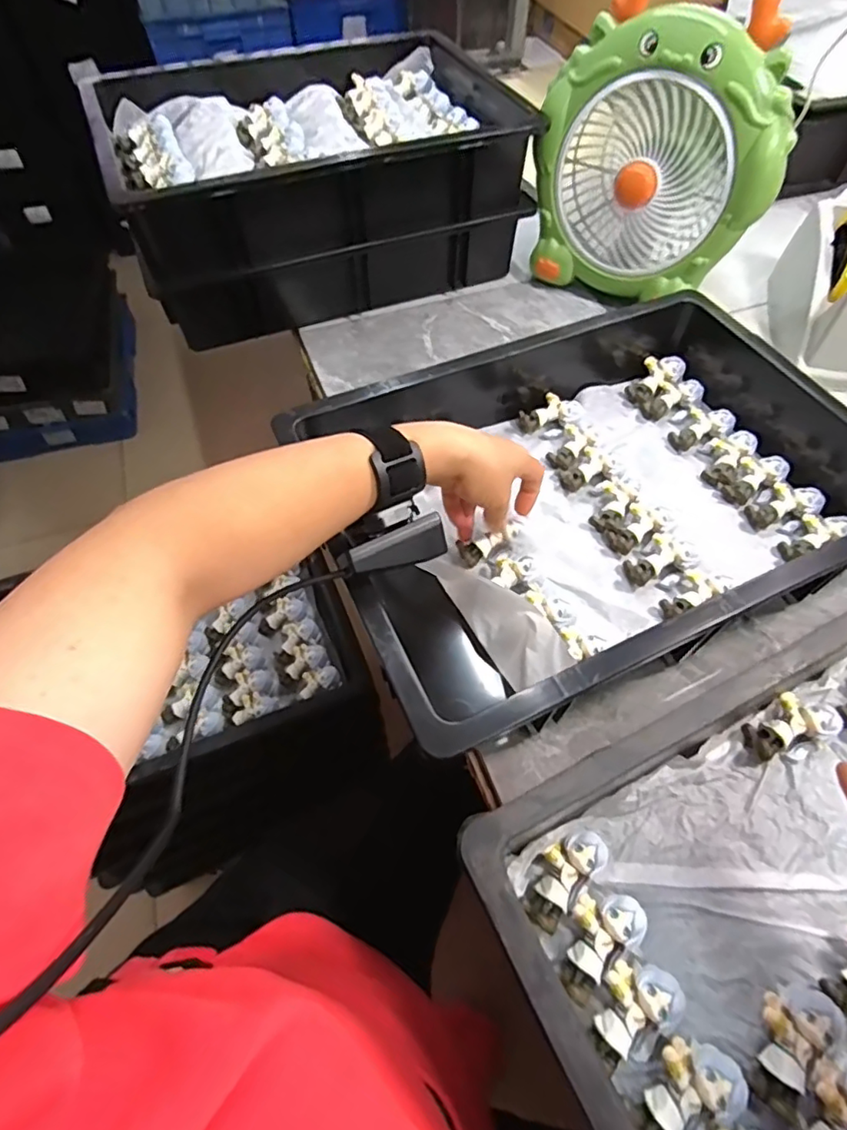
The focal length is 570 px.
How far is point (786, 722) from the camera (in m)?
0.400
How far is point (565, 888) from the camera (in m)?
0.346
